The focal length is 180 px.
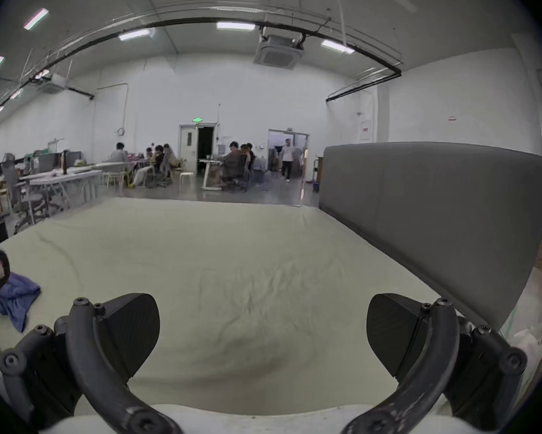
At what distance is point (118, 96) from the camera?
4728mm

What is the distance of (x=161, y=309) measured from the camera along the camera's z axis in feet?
1.17

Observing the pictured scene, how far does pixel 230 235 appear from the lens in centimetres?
83.0

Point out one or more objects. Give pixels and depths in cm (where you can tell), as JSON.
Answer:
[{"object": "grey padded headboard", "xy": [422, 212], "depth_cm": 54.6}, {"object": "blue shirt", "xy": [16, 296]}]

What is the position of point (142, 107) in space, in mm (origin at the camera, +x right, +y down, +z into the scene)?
(-5073, -4276, 5242)

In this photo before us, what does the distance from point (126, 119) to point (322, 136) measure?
828.0cm

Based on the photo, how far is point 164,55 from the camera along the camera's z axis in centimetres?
388.3

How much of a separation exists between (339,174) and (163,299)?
1180mm

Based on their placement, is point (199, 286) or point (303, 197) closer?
point (199, 286)

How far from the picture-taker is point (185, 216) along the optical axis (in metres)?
1.01

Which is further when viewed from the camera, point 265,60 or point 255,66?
point 255,66

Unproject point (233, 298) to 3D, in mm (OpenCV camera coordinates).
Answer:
(-96, 215, 447)

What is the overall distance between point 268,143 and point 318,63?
4.24 meters

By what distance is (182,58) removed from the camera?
4.94 metres

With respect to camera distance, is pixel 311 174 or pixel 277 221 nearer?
pixel 277 221

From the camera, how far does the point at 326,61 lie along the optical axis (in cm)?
549.8

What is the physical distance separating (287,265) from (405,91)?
846.2cm

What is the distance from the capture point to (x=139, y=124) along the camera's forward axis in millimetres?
5428
